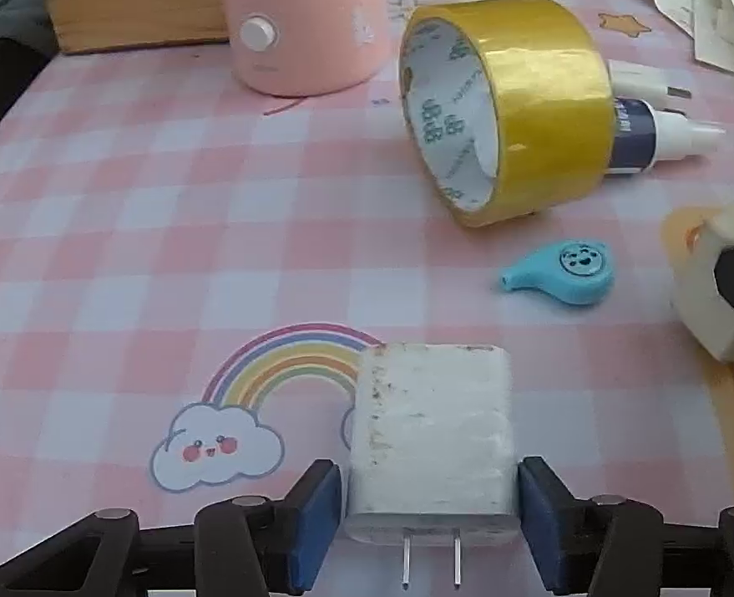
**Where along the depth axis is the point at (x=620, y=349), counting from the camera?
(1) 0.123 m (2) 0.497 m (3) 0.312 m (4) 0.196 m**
4

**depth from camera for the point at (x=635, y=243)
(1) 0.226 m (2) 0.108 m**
1

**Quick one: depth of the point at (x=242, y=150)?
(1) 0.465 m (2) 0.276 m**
2

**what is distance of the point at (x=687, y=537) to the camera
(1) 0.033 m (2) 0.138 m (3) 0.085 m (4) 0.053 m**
3

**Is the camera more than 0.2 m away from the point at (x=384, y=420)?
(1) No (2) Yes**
1

